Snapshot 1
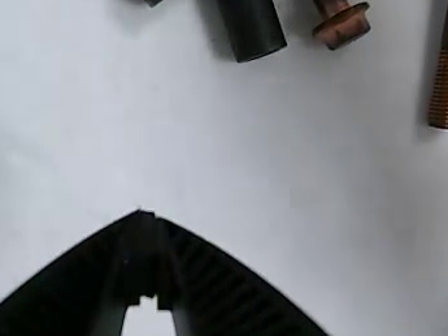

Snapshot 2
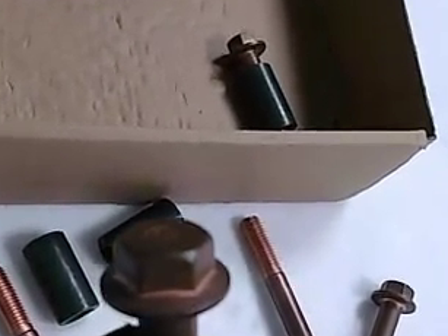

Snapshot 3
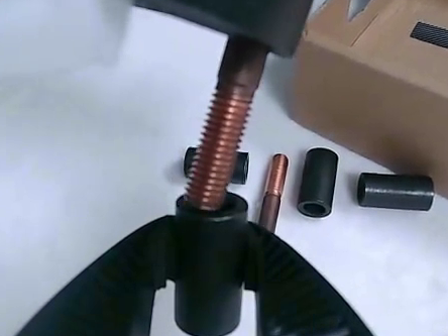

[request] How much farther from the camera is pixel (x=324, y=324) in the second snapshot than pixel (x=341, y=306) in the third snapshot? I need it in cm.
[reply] 19.6 cm
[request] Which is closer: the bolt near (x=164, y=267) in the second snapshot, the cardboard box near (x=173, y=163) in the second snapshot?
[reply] The bolt
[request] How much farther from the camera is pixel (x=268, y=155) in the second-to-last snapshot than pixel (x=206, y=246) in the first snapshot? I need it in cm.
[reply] 13.4 cm
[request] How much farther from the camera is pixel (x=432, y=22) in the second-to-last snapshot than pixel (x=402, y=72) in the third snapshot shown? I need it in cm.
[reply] 20.1 cm
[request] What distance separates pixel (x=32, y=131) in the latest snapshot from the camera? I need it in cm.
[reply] 28.4 cm
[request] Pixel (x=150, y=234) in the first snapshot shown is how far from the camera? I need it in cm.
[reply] 12.6 cm
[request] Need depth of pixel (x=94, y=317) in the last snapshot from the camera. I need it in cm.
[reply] 9.2 cm
